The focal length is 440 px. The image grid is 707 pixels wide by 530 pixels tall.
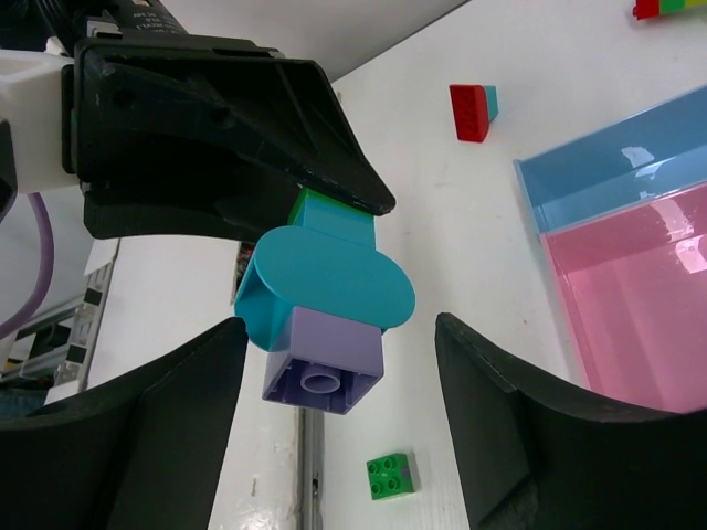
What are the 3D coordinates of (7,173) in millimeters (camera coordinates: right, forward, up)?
(-133, 165, 36)

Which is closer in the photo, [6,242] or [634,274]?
[634,274]

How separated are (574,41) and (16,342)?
111.8 centimetres

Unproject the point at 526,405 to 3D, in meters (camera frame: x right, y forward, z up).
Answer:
(0.029, 0.073, -0.023)

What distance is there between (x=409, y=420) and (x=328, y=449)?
9.3 cm

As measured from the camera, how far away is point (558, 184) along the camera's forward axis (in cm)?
37.8

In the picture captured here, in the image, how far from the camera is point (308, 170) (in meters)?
0.18

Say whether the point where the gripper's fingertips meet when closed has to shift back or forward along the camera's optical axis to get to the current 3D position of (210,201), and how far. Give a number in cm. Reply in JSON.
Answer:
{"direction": "forward", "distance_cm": 5.6}

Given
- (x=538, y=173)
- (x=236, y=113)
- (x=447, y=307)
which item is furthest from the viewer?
(x=447, y=307)

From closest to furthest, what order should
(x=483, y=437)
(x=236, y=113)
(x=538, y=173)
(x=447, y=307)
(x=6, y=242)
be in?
(x=483, y=437)
(x=236, y=113)
(x=538, y=173)
(x=447, y=307)
(x=6, y=242)

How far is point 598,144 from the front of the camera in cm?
34.0

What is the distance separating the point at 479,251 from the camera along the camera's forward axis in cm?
42.7

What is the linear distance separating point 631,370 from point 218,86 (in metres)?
0.33

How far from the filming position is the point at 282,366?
130mm

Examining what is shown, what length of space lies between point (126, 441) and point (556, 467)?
0.219 ft

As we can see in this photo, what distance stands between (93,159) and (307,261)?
99 mm

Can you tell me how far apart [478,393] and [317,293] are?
0.213ft

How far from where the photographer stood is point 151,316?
0.72 metres

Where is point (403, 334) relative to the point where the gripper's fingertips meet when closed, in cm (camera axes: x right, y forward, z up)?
(5.3, 28.8, -4.7)

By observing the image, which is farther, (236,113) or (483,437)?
(236,113)

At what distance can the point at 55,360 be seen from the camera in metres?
0.79

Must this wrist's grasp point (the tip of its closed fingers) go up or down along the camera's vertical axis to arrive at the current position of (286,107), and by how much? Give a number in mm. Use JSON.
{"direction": "up", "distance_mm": 90}

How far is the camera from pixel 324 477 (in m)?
0.42

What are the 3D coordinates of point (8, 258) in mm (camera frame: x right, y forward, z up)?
(-758, 942, 20)

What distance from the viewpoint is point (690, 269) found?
1.041 feet

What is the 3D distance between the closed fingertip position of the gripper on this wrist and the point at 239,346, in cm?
3.4

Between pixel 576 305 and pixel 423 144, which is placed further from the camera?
pixel 423 144
